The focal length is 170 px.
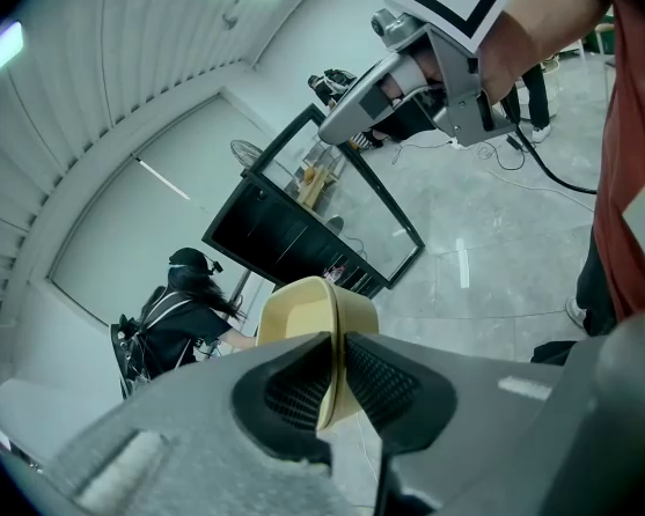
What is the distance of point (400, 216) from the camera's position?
0.892 metres

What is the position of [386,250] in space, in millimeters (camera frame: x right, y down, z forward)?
(383, -44, 1008)

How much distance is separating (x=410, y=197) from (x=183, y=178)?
2.630 metres

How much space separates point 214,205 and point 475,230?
8.835 ft

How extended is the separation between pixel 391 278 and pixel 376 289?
0.478 feet

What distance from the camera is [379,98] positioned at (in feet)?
0.313

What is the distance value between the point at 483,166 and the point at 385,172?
1.131m

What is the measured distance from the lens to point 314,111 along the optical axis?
0.568 metres

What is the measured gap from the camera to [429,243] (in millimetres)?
1066

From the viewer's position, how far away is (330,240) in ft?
2.731

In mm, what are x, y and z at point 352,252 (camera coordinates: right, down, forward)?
(156, -27, 897)

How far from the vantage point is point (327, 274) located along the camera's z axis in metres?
1.141

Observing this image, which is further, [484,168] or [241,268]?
[241,268]

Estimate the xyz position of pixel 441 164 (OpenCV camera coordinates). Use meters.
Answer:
(1.117, -0.874, 1.306)

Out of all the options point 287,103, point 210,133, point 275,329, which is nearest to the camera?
point 275,329

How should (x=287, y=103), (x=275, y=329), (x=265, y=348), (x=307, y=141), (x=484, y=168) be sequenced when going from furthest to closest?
(x=287, y=103), (x=484, y=168), (x=307, y=141), (x=275, y=329), (x=265, y=348)

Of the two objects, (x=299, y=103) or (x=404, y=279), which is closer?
(x=404, y=279)

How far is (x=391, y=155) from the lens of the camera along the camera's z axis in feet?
6.618

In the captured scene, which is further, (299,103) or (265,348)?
(299,103)

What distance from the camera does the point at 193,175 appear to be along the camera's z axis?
73.51 inches

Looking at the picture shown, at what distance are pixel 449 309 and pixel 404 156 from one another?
185.7 centimetres

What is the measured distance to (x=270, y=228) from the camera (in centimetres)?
84.9

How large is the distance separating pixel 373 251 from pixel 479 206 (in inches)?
32.28
